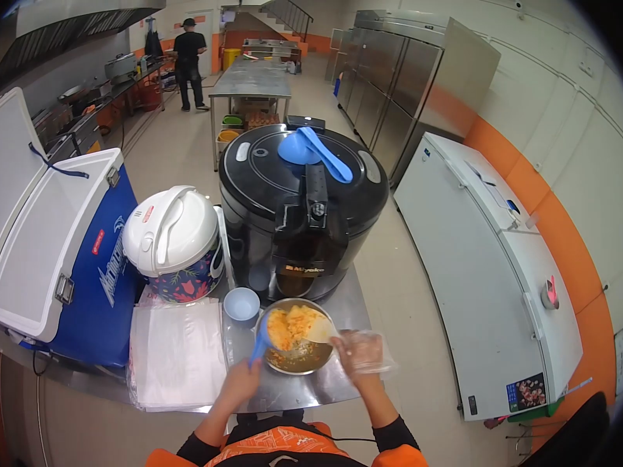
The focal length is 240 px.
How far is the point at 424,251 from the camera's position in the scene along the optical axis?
180.9cm

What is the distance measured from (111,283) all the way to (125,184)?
10.34 inches

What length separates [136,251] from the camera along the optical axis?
409 mm

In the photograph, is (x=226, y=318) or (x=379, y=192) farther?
(x=226, y=318)

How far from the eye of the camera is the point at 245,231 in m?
0.497

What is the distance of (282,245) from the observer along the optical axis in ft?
1.558

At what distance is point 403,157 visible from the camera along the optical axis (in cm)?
208.0

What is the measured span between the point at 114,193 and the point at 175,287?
0.284 meters

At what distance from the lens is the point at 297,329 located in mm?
476

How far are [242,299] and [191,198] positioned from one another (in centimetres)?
29.7

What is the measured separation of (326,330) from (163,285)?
1.270 feet

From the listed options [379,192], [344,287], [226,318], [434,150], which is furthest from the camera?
[434,150]

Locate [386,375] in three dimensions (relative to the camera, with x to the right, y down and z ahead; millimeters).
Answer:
(505, 900, 1290)

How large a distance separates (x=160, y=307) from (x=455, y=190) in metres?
1.788

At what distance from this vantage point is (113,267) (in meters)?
0.417

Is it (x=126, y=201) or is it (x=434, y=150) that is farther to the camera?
(x=434, y=150)

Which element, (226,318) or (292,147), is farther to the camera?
(226,318)

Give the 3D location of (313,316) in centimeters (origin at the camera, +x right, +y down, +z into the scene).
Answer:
(0.5, 17.5, 48.3)

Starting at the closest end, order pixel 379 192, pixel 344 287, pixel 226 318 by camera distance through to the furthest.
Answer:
pixel 379 192 < pixel 226 318 < pixel 344 287

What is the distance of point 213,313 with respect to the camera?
57.5 centimetres

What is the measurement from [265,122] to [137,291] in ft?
6.290

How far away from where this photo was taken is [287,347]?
1.527ft

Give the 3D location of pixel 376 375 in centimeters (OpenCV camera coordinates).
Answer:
(11.8, 24.5, 35.2)
